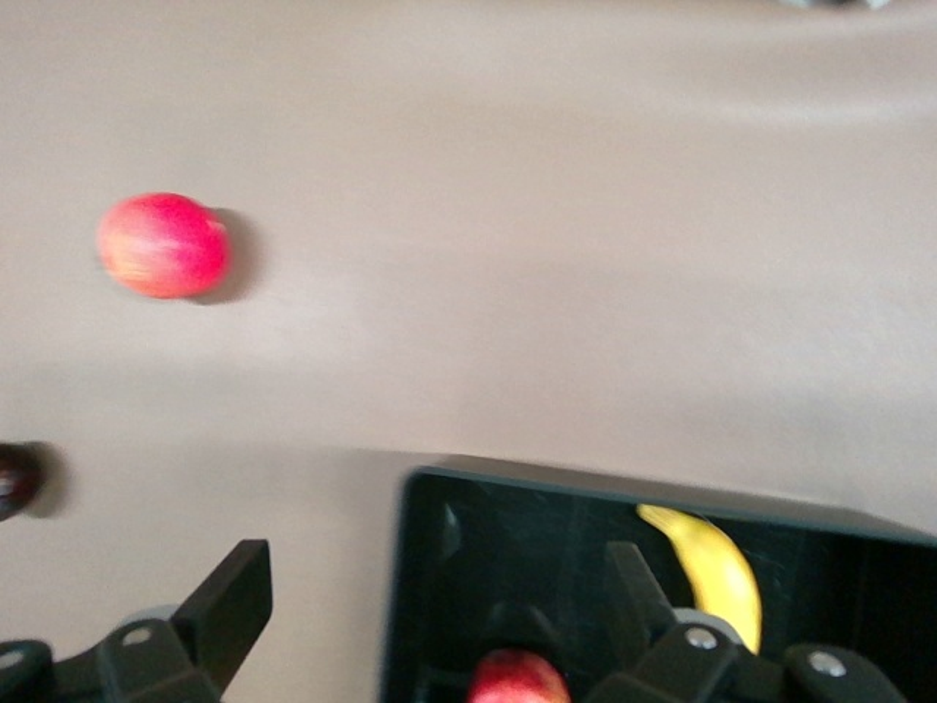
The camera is 41.6 centimeters above the table.
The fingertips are 25.4 centimeters off the table.
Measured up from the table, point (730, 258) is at 0.0 centimeters.
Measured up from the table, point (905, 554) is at 3.1 centimeters.
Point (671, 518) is 2.2 centimeters above the table.
